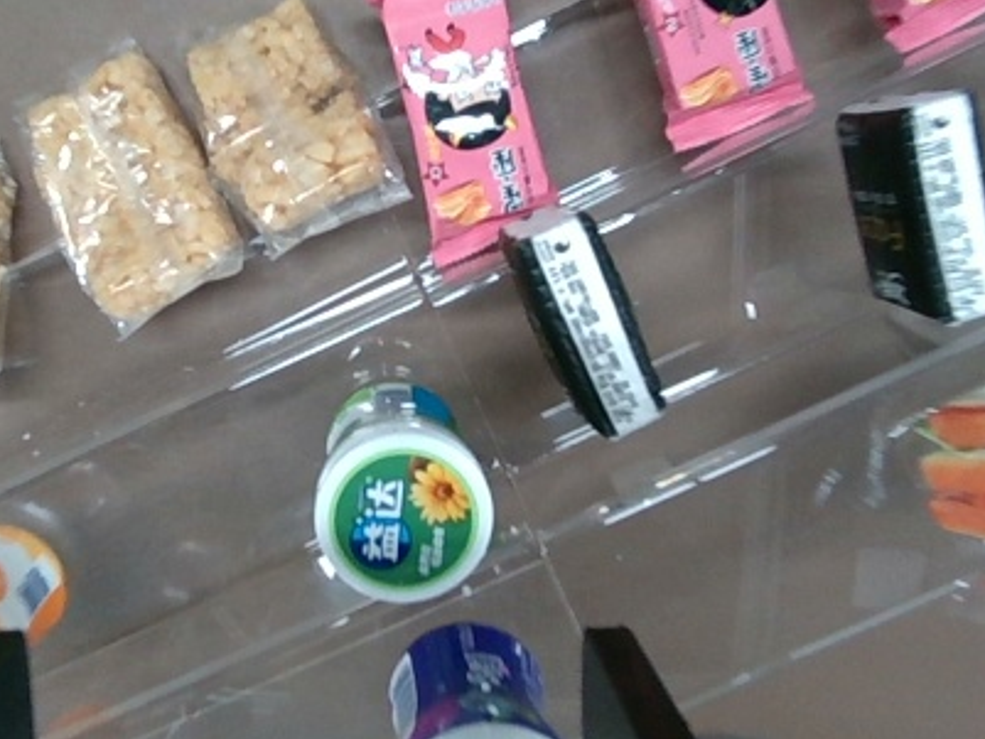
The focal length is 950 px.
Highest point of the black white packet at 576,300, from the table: 14.1cm
